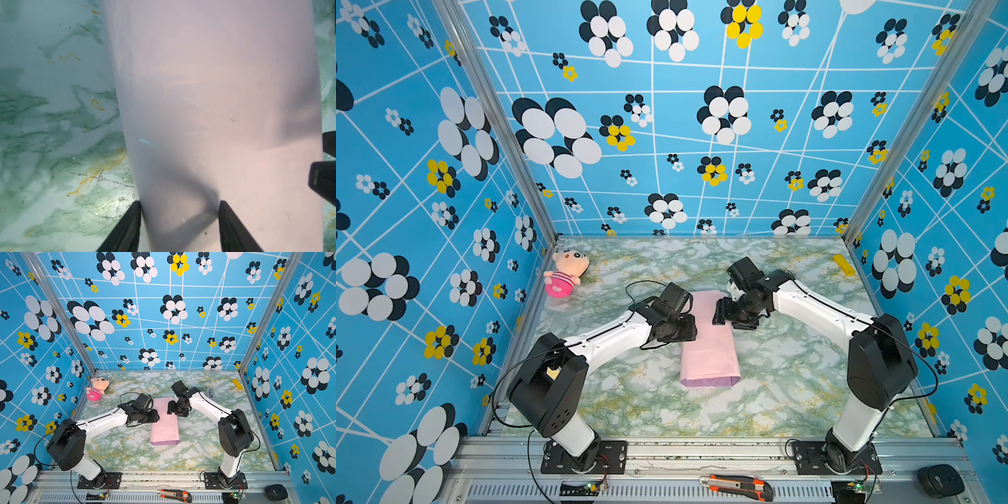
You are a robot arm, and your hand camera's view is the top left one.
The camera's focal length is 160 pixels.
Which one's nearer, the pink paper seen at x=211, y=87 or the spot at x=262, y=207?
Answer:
The nearer one is the pink paper seen at x=211, y=87.
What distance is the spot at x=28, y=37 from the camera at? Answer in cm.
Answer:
Depth: 12.1 cm.
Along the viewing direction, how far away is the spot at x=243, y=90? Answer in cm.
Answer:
It's about 9.1 cm away.
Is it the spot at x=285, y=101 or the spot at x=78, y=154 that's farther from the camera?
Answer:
The spot at x=78, y=154, it's more distant.
